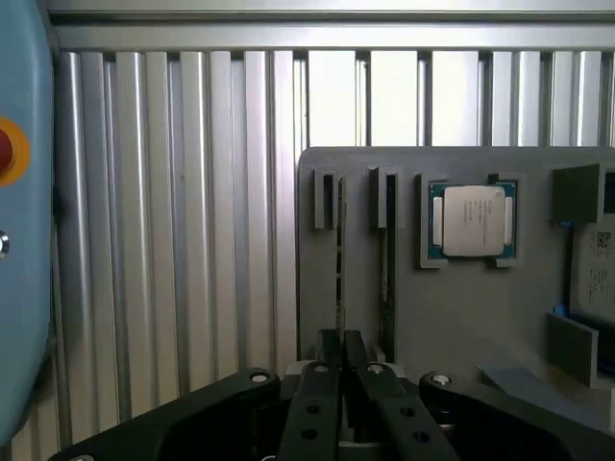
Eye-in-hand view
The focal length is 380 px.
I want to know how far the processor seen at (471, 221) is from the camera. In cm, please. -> 22.3 cm.
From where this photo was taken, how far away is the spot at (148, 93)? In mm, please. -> 241 mm.
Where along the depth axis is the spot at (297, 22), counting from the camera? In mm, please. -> 240 mm.
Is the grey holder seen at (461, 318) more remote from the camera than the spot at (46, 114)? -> Yep.
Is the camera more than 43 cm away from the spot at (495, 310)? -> Nope.
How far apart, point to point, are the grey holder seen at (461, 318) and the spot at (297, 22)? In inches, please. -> 8.5 in.
